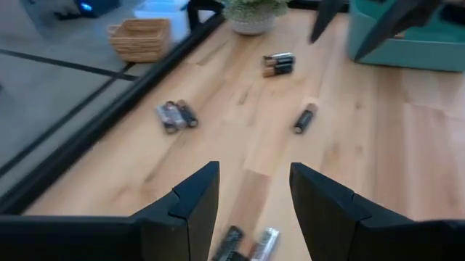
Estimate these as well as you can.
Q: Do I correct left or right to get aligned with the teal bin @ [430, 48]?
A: right
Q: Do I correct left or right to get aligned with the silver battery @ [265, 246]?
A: right
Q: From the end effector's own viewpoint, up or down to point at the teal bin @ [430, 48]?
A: up
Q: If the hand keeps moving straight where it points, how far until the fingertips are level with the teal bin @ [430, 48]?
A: about 25.4 cm
